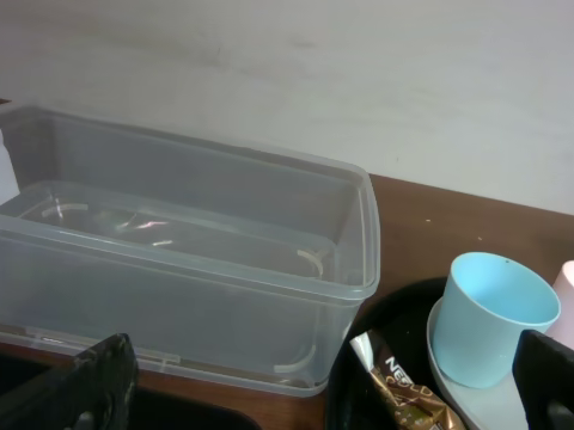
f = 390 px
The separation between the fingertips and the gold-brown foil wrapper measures 7.5 inches.
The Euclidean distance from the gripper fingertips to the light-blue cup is 10.2 inches.
